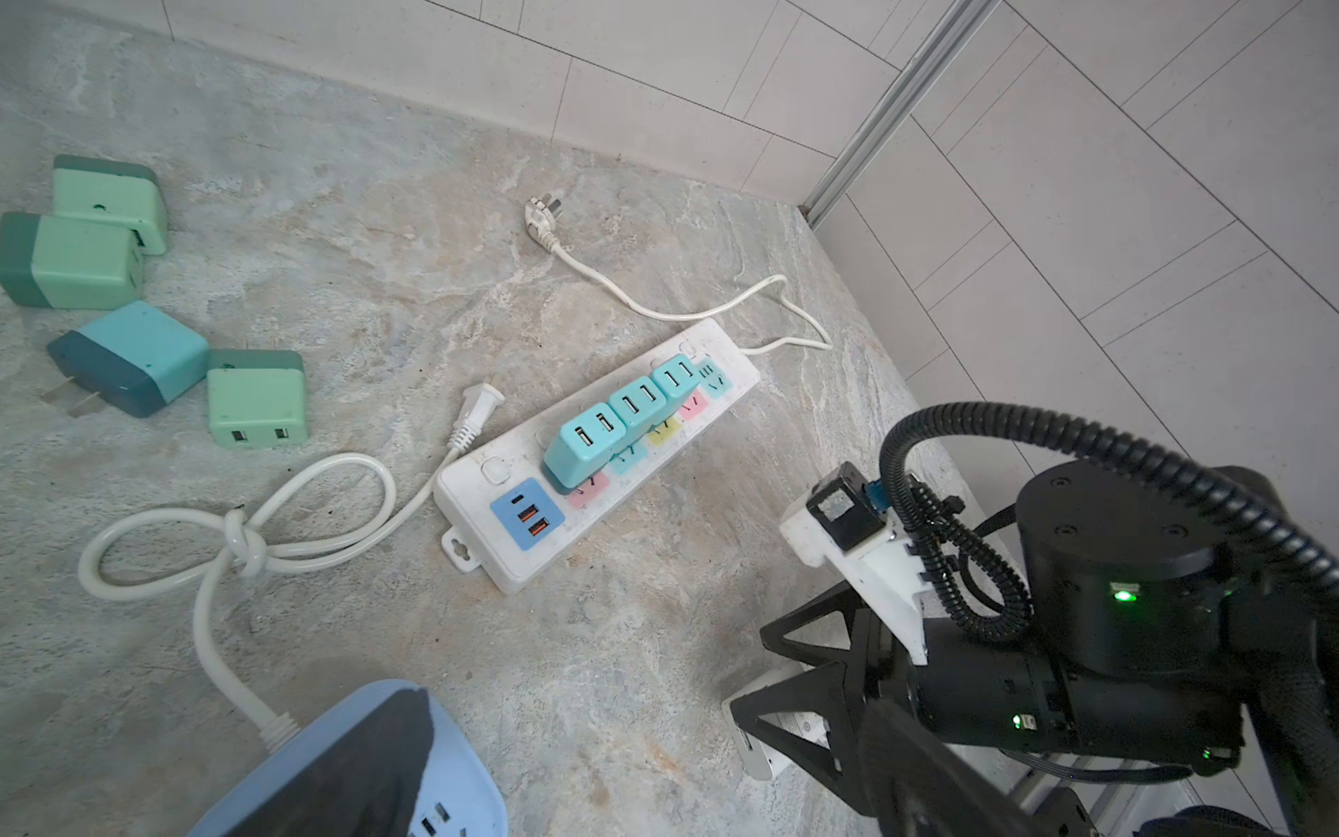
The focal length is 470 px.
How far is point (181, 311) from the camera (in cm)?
27.4
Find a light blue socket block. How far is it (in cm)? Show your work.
Location: (588, 443)
Edges: (549, 472), (618, 417)
Apparent size = √((618 − 549)² + (472 − 417)²) = 88 px
Real size ≈ 5.1 cm
Depth = focal length × real size ÷ apparent size = 470 × 5.1 ÷ 88 = 27.2 cm
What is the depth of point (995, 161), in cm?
58.6
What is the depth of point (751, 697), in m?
0.277
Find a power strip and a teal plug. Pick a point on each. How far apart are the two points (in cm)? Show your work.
Power strip: at (495, 475), depth ≈ 27.9 cm
Teal plug: at (258, 379), depth ≈ 25.0 cm
Difference in the image plane ≈ 12.7 cm
Depth difference = 27.9 − 25.0 = 2.9 cm
Total distance = √(difference in the image plane² + depth difference²) = √(12.7² + 2.9²) = 13.0 cm
